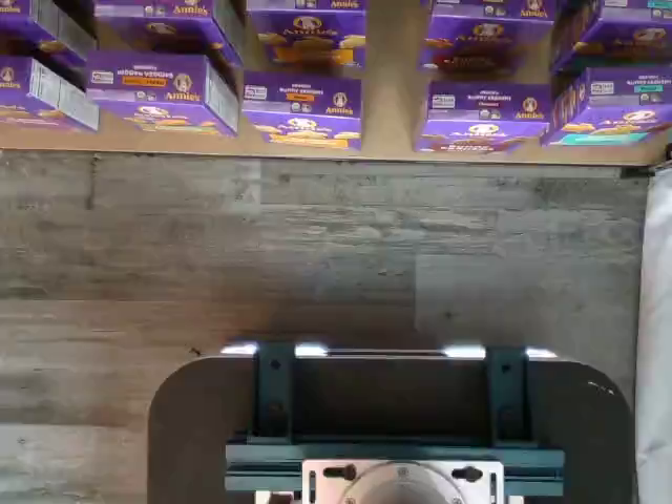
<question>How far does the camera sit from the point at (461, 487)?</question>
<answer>Roughly 59.6 centimeters.</answer>
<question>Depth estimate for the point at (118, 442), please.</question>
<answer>Roughly 101.9 centimeters.</answer>
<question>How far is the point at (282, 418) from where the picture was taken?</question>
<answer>Roughly 63.7 centimeters.</answer>
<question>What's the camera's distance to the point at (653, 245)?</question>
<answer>Roughly 94.9 centimeters.</answer>
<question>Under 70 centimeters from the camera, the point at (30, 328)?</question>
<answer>Nope.</answer>
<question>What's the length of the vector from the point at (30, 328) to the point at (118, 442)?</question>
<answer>Roughly 23.1 centimeters.</answer>
